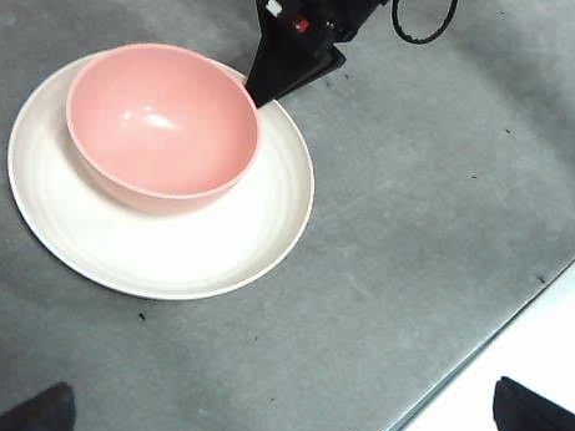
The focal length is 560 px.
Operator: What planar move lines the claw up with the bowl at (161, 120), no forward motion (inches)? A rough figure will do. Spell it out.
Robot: Left: four inches, up: one inch
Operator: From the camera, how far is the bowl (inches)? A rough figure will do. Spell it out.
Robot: Seventeen inches
